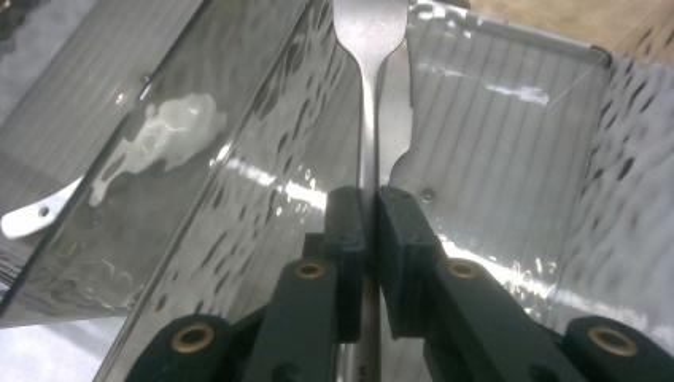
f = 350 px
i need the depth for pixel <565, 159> 0.190 m
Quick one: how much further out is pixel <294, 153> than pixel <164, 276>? 0.070 m
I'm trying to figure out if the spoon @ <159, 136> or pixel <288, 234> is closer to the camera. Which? the spoon @ <159, 136>
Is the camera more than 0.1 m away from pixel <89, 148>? yes
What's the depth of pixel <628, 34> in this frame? 0.191 m
